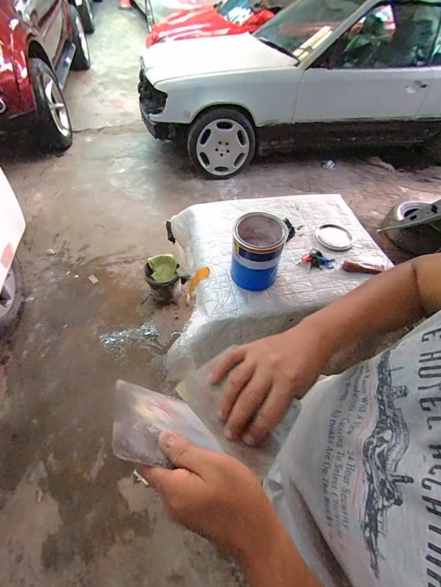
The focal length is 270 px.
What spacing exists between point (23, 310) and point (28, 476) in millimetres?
936

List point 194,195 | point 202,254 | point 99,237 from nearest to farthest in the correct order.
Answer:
1. point 202,254
2. point 99,237
3. point 194,195

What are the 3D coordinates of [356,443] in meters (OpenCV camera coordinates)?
(0.152, 0.168, 0.301)

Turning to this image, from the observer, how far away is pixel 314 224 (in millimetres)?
1150

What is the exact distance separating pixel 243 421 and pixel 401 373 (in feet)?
0.58

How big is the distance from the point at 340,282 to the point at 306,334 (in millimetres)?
683

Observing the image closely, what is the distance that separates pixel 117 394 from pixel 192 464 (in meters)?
1.39

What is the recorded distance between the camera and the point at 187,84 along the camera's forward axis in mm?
2242

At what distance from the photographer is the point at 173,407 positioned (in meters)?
0.32

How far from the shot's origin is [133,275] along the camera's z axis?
1.93 metres

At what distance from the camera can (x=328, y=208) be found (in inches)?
48.08

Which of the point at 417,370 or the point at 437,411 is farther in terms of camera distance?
the point at 417,370

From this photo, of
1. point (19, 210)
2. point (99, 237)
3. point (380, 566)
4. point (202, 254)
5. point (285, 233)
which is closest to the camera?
point (380, 566)

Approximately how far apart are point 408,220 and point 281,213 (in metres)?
1.20

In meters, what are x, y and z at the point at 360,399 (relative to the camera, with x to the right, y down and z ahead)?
(0.178, 0.133, 0.340)

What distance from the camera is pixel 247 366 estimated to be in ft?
1.03

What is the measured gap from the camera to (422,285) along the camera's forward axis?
38.5 centimetres

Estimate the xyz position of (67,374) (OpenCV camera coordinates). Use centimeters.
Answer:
(-82.7, 43.8, 146.4)

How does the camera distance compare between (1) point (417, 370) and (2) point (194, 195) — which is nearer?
(1) point (417, 370)

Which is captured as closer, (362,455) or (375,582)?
(375,582)

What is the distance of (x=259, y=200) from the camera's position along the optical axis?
1.23 meters

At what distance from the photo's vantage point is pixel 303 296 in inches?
35.72

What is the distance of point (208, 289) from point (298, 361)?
0.64 metres
